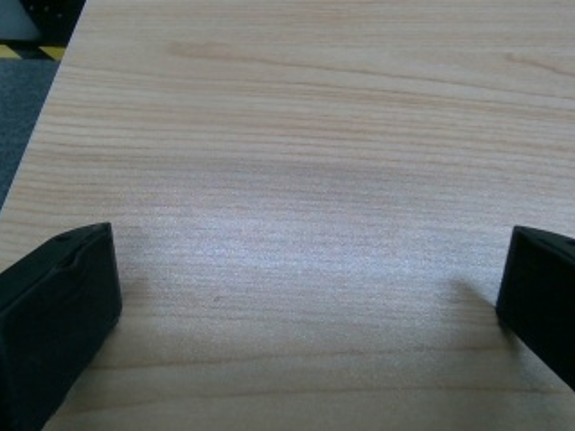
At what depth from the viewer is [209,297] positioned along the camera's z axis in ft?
0.32

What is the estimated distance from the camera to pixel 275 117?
12.1 cm

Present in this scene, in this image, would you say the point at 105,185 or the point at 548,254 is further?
the point at 105,185

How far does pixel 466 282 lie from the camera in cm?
10.0

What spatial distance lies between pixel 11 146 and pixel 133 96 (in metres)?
1.09

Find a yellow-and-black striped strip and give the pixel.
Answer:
(13, 51)

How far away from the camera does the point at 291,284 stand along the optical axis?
0.322 ft

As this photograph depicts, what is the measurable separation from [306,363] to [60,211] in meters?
0.08

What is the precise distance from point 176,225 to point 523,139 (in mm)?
106

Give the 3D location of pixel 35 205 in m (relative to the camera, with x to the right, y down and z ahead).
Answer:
(-0.071, -0.003, 0.105)

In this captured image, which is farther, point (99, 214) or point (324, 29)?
point (324, 29)

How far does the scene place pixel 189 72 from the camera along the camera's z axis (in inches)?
5.05

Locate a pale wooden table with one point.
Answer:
(338, 135)

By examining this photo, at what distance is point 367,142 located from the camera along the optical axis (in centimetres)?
11.8

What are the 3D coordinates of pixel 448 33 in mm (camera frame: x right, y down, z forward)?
(57, -65, 140)

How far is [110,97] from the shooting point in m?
0.12

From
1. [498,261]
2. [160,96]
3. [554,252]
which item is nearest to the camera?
[554,252]

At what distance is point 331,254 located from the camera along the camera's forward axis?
4.02 inches

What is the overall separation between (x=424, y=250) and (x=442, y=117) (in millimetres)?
46
